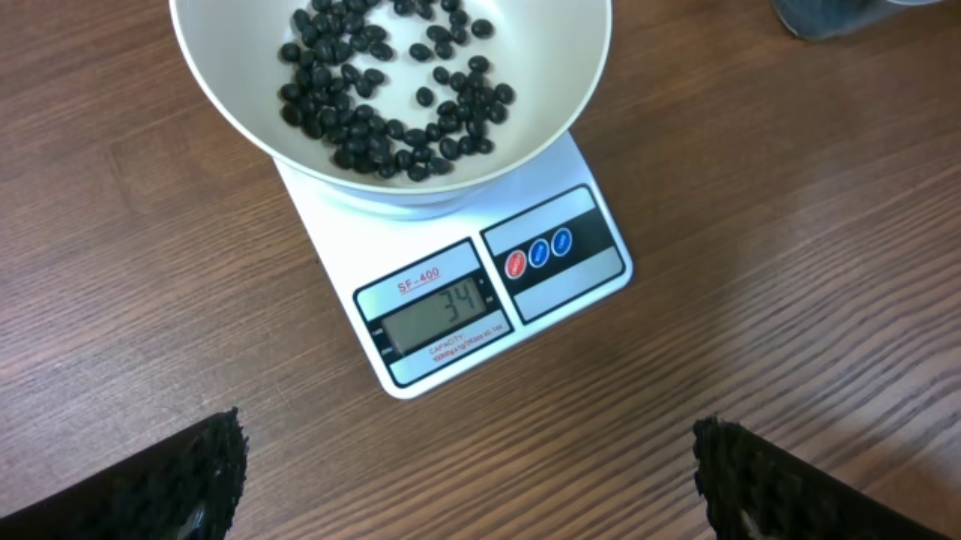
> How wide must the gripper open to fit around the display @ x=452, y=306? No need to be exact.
2 cm
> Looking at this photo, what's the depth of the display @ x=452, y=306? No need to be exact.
25 cm
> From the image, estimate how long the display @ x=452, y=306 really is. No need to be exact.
5 cm
